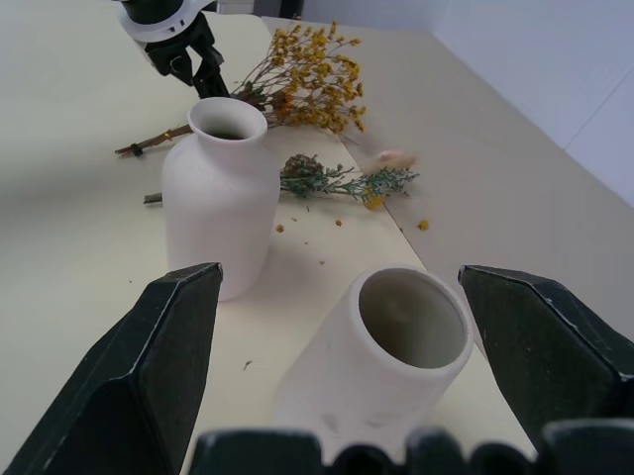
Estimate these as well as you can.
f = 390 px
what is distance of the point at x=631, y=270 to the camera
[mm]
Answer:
468
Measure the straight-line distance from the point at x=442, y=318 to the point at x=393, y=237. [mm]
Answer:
224
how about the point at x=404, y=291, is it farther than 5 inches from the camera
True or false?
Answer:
True
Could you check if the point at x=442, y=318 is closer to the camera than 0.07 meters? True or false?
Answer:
False
